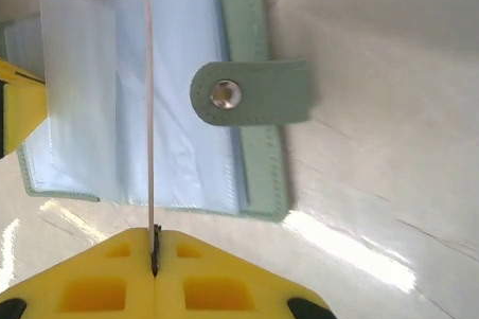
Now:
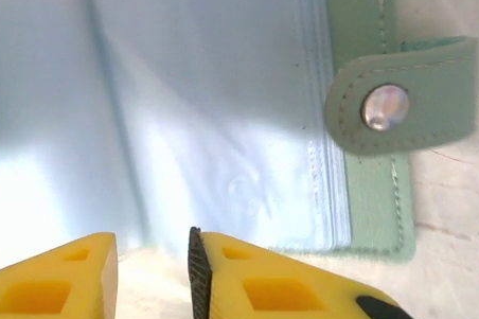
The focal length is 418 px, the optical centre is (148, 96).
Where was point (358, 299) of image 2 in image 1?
on the gripper
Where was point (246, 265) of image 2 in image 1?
on the gripper
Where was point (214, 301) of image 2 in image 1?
on the gripper
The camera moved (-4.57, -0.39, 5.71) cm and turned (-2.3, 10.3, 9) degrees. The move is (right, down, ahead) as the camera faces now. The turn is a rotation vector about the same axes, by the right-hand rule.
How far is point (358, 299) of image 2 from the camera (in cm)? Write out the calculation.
Match in image 1: it moves with the camera, so can't triangulate
Depth by eye ≈ 6.1 cm
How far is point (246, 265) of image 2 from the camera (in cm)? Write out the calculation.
Match in image 1: it moves with the camera, so can't triangulate
Depth by eye ≈ 7.3 cm
